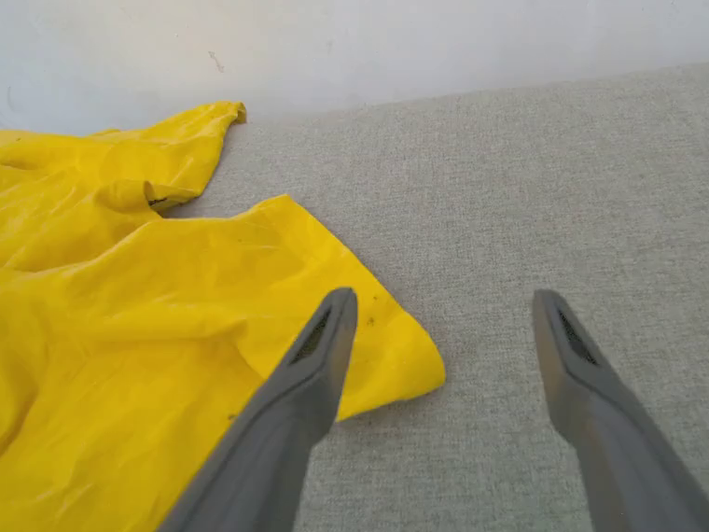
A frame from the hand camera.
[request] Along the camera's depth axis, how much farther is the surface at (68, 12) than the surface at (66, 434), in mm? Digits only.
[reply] 238
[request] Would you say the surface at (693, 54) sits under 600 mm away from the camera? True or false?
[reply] true
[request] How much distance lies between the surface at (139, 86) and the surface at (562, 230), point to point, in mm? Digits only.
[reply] 434
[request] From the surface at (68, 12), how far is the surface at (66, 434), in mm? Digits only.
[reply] 388
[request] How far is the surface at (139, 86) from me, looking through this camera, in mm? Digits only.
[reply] 471
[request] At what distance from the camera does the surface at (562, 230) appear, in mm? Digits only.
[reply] 189
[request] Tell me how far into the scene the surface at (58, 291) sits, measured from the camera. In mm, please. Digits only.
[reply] 198
